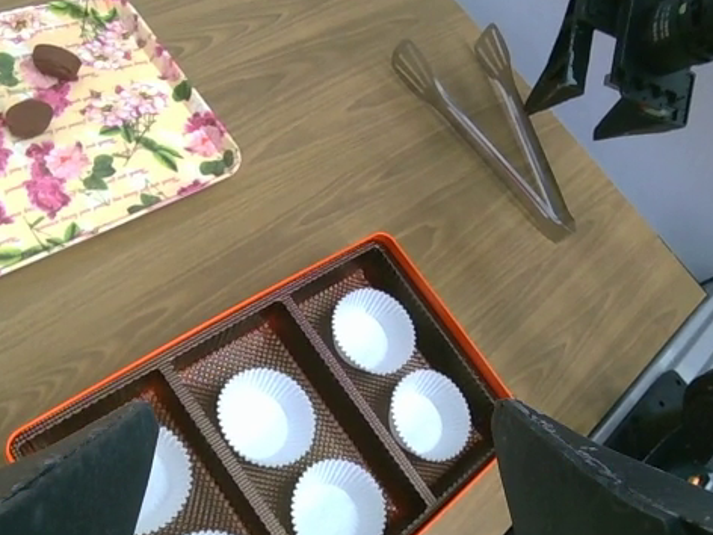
what move in the camera's directions, left/right, up/down and forward/back, gets the tray at column 127, row 159 to where the dark lumps at column 27, row 117 is?
Answer: 6.8 cm to the left, then 2.4 cm up, then 2.9 cm back.
Is a finger opening of 2 cm too small for the dark lumps? Answer yes or no.
Answer: Yes.
